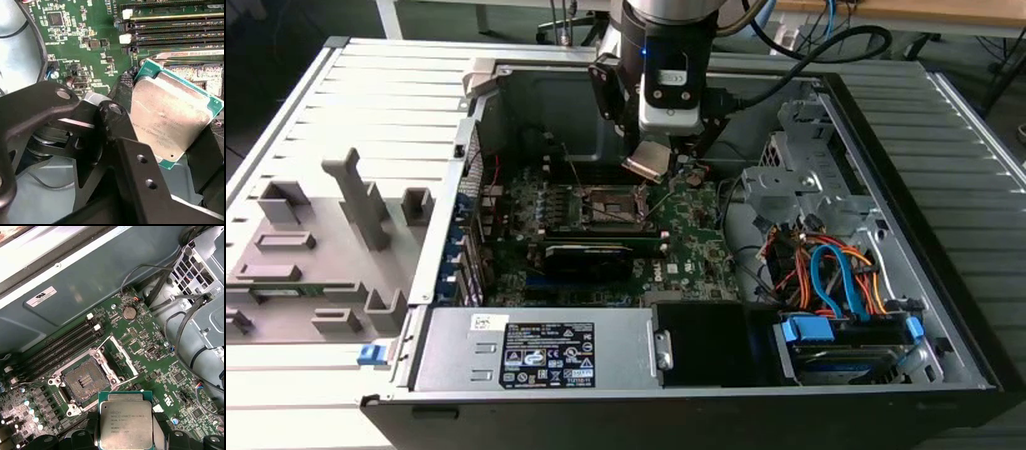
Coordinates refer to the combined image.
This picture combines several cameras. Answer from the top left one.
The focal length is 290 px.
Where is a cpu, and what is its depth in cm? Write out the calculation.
Location: (166, 119)
Opposite edges: (133, 80), (196, 136)
Size in pixels = √((196 − 133)² + (136 − 80)²) = 84 px
Physical size ≈ 4.3 cm
Depth = focal length × physical size ÷ size in pixels = 290 × 4.3 ÷ 84 = 14.8 cm
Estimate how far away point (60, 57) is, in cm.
26.8
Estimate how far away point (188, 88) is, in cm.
14.5
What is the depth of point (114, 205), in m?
0.076
